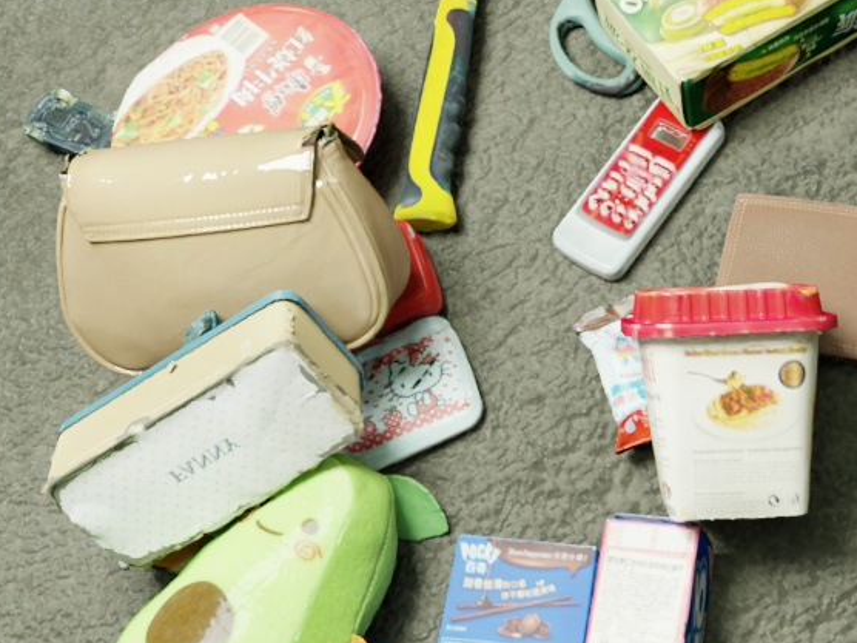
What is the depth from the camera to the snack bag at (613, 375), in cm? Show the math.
Edges: (600, 307), (647, 444)
Physical size across the view ≈ 8.9 cm
Size in pixels = √((647 - 600)² + (444 - 307)²) = 145 px
Focal length ≈ 1410 px
Distance from the camera = focal length × physical size / size in pixels = 1410 × 8.9 / 145 = 86.5 cm
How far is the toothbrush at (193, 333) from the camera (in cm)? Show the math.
Edges: (185, 329), (159, 565)
Physical size across the view ≈ 14.2 cm
Size in pixels = √((185 - 159)² + (565 - 329)²) = 237 px
Distance from the camera = focal length × physical size / size in pixels = 1410 × 14.2 / 237 = 84.5 cm
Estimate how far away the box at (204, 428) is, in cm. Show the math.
Edges: (69, 519), (344, 344)
Physical size across the view ≈ 18.5 cm
Size in pixels = √((344 - 69)² + (519 - 344)²) = 326 px
Distance from the camera = focal length × physical size / size in pixels = 1410 × 18.5 / 326 = 80.0 cm
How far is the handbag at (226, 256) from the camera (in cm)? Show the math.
Edges: (57, 271), (402, 233)
Physical size across the view ≈ 21.1 cm
Size in pixels = √((402 - 57)² + (271 - 233)²) = 347 px
Distance from the camera = focal length × physical size / size in pixels = 1410 × 21.1 / 347 = 85.7 cm
